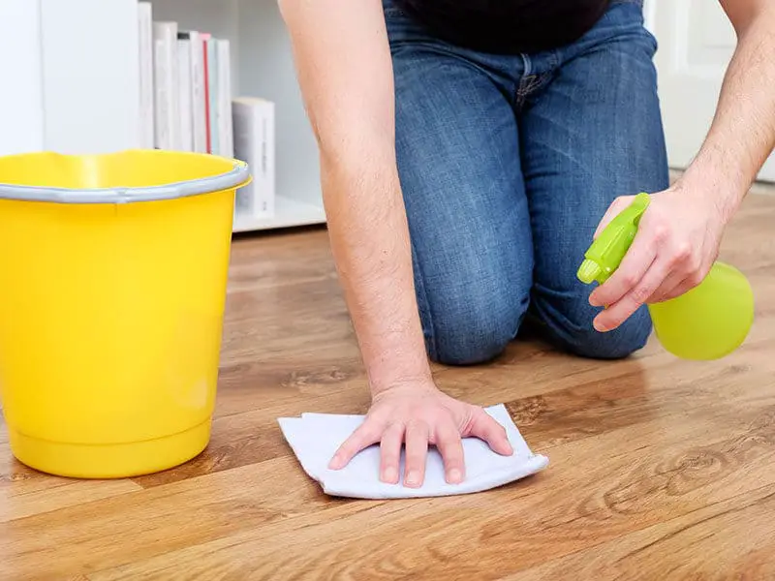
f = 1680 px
pixel x=71, y=336 range from camera (cm) = 159
range the green spray nozzle at pixel x=612, y=243 to the folded rag at pixel x=367, y=462 (cm) = 32
the spray bottle z-depth (cm) = 179
camera depth of the green spray nozzle (cm) = 157
the folded rag observed depth (cm) = 166
pixel x=697, y=341 depth estimate (cm) = 181
pixel x=763, y=420 distance from viewpoint (cm) = 184
